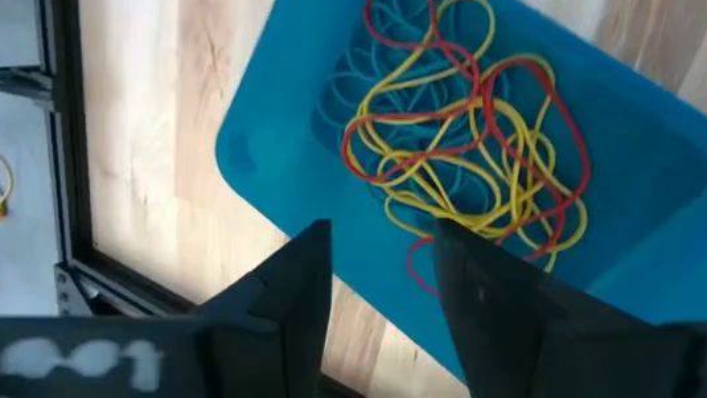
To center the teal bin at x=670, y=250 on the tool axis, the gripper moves 0.130 metres right and 0.042 metres down.
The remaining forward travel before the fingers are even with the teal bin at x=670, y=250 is 0.063 metres.
